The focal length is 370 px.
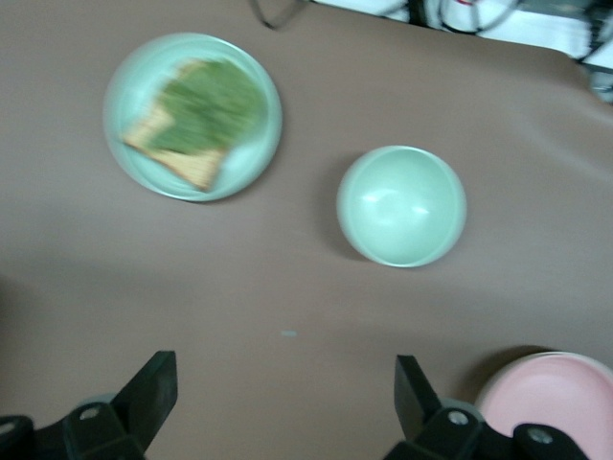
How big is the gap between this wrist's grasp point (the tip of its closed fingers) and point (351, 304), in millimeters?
305

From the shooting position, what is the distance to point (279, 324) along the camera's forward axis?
1.507 ft

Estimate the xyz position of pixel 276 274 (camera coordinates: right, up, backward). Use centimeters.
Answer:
(-4.1, -5.0, -46.1)

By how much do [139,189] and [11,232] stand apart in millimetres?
166

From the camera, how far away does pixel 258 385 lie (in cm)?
45.7

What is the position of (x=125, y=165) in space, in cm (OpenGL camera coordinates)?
(-22.9, 8.6, -46.1)

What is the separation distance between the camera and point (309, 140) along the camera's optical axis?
1.527ft

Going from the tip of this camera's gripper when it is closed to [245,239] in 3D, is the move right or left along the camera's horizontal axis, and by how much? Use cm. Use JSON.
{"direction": "left", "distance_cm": 6.9}

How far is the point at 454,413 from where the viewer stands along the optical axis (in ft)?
0.346

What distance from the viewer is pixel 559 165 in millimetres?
468

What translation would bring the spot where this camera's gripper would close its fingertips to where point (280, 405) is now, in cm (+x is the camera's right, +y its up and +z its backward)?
(-2.6, -15.0, -29.2)

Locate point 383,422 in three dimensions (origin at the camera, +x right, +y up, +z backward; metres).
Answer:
(0.092, -0.233, -0.457)

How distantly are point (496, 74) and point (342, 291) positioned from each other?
339 millimetres

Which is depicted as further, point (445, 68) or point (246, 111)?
point (445, 68)

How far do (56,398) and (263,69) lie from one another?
0.478m

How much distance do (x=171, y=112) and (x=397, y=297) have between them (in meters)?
0.352

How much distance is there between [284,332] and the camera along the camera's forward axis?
459 millimetres

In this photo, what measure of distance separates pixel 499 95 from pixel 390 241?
9.30 inches

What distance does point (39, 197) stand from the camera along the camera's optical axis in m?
0.459

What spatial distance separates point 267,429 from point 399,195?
0.331 meters

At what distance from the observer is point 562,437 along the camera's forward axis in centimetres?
9.5

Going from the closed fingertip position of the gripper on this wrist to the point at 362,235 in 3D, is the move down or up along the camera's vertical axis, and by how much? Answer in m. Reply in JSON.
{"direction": "up", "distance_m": 0.061}

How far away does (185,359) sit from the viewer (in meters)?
0.456
